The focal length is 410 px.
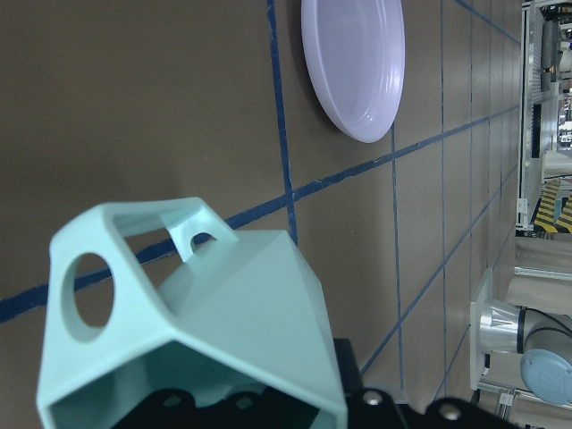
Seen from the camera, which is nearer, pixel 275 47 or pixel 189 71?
pixel 189 71

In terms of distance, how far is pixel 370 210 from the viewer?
486mm

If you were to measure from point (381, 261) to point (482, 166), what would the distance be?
67.9cm

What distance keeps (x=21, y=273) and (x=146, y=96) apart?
0.355ft

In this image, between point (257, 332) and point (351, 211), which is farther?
point (351, 211)

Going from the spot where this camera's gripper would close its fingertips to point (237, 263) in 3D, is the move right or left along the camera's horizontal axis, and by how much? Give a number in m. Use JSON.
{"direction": "left", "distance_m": 0.032}

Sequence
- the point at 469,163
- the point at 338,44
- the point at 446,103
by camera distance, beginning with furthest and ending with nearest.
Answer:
1. the point at 469,163
2. the point at 446,103
3. the point at 338,44

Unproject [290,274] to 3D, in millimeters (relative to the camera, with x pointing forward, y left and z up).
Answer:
(165, -1, -23)

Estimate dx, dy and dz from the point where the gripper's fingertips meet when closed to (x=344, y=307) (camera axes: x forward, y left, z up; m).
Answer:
(0.284, -0.048, -0.041)

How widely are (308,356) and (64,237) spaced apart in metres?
0.086

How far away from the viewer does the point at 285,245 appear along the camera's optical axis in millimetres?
184

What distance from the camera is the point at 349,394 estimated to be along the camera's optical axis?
118 mm

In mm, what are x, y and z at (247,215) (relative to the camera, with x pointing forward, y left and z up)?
(301, 30, 0)

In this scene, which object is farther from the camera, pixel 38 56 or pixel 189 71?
pixel 189 71

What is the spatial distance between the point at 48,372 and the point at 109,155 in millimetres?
125

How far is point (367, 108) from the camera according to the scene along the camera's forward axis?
0.436m

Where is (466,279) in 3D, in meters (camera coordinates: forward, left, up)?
(0.972, -0.416, -0.148)

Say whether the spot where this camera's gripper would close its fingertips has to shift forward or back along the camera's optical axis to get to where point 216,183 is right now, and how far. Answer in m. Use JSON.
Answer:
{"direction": "forward", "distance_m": 0.113}

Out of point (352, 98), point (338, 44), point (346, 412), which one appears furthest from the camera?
point (352, 98)

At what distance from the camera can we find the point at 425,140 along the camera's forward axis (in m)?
0.650

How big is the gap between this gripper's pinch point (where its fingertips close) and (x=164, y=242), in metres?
0.121

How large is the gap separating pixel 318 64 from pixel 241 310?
0.246 meters

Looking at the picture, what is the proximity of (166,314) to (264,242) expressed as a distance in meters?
0.078

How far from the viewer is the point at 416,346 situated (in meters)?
0.666

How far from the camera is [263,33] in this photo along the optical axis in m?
0.303

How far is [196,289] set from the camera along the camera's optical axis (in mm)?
130

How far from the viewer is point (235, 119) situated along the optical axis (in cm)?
28.4
